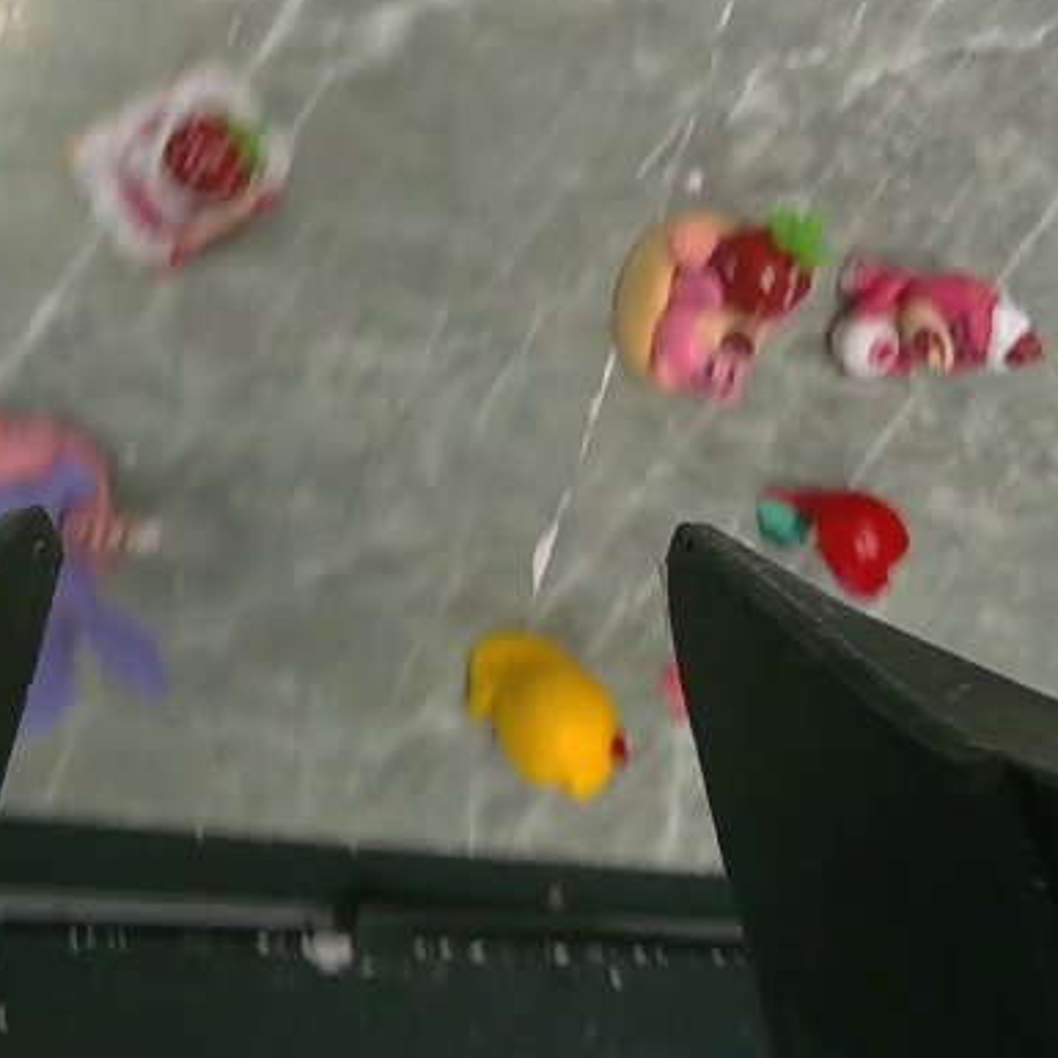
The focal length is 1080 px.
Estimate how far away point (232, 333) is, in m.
0.324
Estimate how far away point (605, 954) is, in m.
0.430
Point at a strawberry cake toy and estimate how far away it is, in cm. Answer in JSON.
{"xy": [188, 166], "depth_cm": 24.2}
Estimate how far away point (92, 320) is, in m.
0.309
